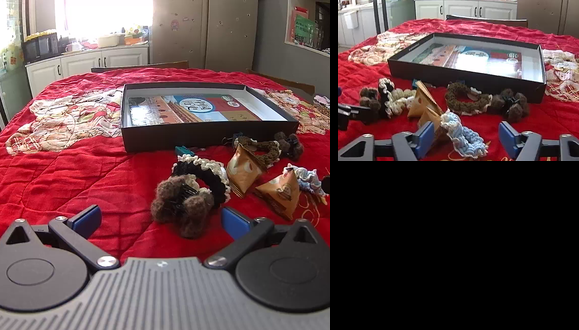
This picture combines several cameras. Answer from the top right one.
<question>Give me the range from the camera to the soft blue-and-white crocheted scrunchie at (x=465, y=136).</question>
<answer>About 19.4cm.</answer>
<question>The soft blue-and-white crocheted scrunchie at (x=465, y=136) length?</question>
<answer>About 6.8cm.</answer>
